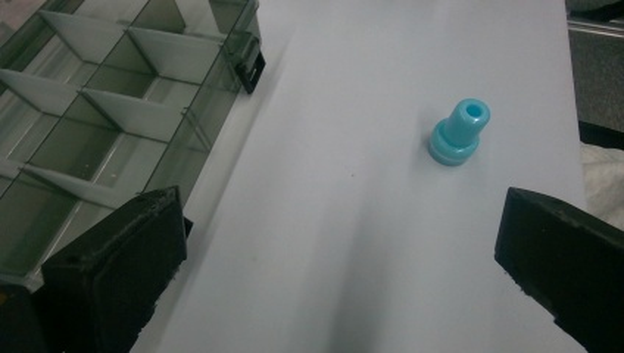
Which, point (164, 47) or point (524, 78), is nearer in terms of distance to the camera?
point (164, 47)

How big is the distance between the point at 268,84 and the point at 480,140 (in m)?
0.14

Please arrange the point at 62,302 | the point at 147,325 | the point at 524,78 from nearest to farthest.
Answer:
the point at 62,302 < the point at 147,325 < the point at 524,78

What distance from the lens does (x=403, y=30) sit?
0.24 meters

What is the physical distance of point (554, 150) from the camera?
0.20 meters

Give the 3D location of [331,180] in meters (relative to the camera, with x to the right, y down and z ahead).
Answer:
(0.012, 0.002, 0.191)

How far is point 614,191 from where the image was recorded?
0.886ft

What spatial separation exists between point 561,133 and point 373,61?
130 mm

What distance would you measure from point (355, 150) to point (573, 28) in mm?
1393

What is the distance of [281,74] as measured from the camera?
227mm

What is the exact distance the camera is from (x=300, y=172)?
19.4cm

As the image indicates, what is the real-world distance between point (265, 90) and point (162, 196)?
15.8 cm

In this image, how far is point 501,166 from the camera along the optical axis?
19.2cm

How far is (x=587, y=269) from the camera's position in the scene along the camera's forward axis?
65 mm

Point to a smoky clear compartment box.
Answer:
(111, 111)

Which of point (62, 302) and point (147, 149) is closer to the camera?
point (62, 302)

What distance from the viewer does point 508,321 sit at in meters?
0.16

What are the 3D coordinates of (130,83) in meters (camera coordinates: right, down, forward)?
(-0.117, -0.060, 0.203)
